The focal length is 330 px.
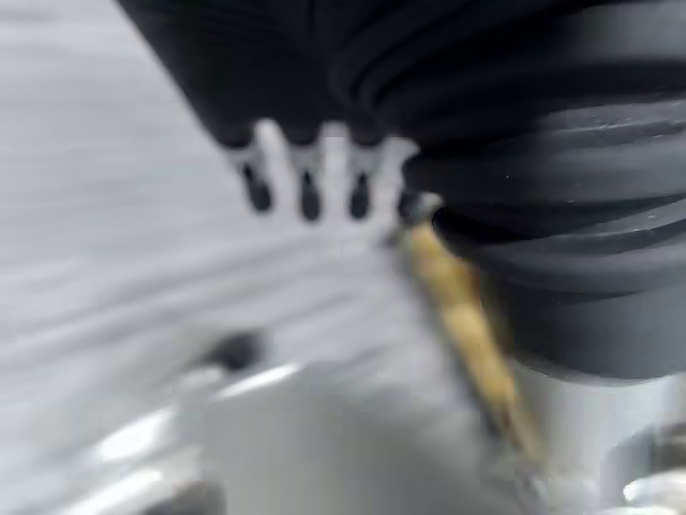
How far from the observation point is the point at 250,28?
0.069 meters

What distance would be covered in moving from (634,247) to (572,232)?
0.017 metres

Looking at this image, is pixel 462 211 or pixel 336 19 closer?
pixel 336 19

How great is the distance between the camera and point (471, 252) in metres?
0.080

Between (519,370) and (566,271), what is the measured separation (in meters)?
0.076

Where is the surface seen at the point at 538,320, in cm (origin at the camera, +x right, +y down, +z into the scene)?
(5.9, 1.4, 10.6)

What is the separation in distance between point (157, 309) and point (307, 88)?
0.536 metres

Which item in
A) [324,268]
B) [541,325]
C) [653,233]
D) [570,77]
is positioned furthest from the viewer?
[324,268]

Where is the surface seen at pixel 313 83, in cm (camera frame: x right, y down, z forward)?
(-0.9, -4.8, 8.4)

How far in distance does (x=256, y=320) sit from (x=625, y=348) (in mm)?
545

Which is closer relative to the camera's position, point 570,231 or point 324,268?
point 570,231

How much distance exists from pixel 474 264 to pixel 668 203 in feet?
0.130

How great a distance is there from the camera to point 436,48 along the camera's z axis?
0.058 m

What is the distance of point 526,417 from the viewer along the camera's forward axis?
0.149m

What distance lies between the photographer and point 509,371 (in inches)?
5.49

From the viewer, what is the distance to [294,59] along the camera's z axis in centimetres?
7.7

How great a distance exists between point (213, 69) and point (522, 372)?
0.142 metres

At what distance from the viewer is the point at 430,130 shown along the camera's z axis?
0.232 ft

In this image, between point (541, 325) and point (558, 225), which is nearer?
point (558, 225)

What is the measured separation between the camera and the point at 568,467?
15.5 centimetres

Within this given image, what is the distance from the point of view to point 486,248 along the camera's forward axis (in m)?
0.077

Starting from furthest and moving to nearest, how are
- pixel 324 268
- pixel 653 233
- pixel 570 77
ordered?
pixel 324 268 > pixel 653 233 > pixel 570 77

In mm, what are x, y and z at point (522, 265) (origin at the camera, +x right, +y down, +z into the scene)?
(38, -2, 74)
